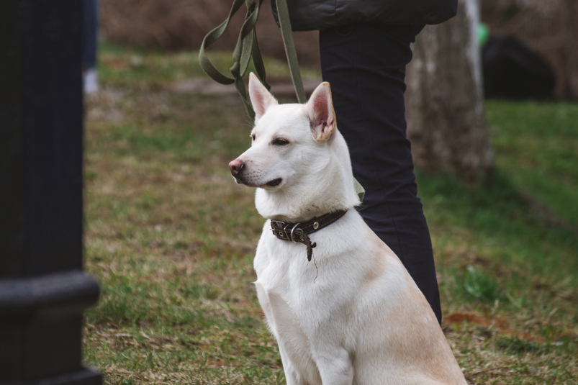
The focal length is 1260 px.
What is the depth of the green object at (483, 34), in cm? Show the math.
Endpoints: (482, 21), (482, 47)
Real span ≈ 42.5 cm
Apparent span = 47 - 21 = 26 px
Distance from the camera = focal length × real span / apparent span = 1260 × 42.5 / 26 = 2059.6 cm
